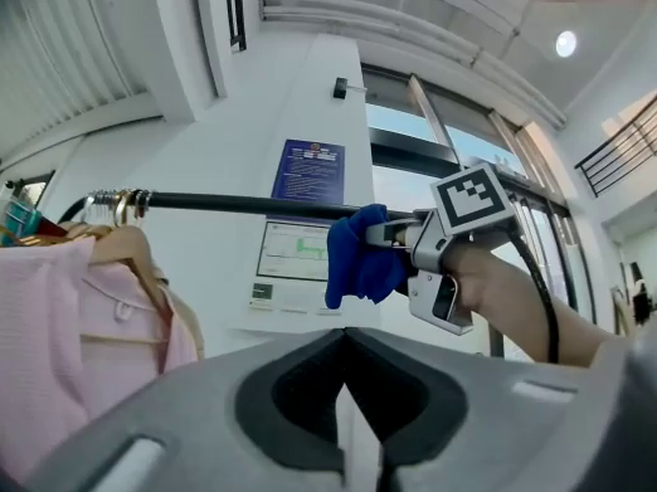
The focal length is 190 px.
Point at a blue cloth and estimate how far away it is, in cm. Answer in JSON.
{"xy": [360, 269], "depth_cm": 23.9}
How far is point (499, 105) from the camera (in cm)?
240.6
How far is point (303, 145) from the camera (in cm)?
86.2
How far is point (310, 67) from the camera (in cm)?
122.0
